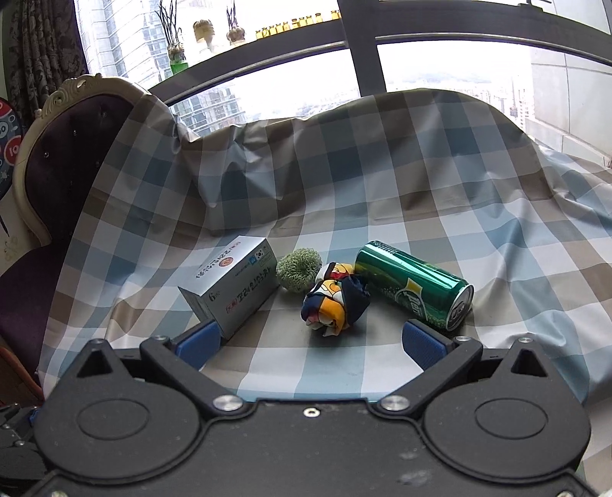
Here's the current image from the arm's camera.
Looking through the camera, the spot at pixel (x=421, y=221) is about 46.0 cm away.
The range from the camera to the spot at pixel (x=389, y=87) is 64.3 cm.
The spot at pixel (x=243, y=80) and the spot at pixel (x=421, y=221) sit about 68.1 cm from each other.
Measured from the camera, the closer of the spot at pixel (x=338, y=325) and the spot at pixel (x=243, y=80) is the spot at pixel (x=338, y=325).
